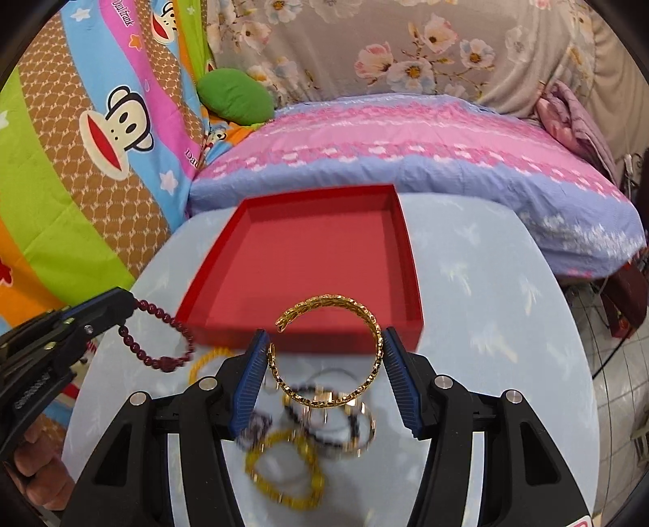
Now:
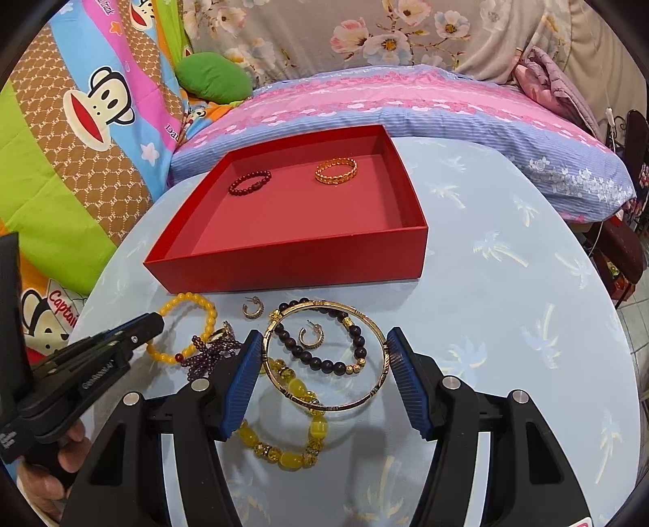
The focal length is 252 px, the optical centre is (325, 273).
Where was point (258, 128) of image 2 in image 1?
[278, 167]
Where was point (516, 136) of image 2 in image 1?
[534, 192]
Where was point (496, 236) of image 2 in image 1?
[494, 327]
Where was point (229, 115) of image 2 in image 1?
[249, 140]
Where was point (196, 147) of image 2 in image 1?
[216, 179]
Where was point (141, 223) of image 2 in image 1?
[160, 257]
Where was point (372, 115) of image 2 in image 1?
[393, 166]
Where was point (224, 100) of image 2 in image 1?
[245, 122]
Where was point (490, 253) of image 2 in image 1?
[485, 347]
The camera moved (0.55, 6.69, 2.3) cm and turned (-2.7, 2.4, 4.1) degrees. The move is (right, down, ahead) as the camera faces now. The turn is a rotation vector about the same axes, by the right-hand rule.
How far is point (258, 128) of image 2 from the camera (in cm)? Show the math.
Same point in image 1: (278, 167)
Lens distortion: too large to triangulate
Depth: about 44.4 cm
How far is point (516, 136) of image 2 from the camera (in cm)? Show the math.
Same point in image 1: (534, 192)
Lens distortion: too large to triangulate
Depth: about 32.8 cm
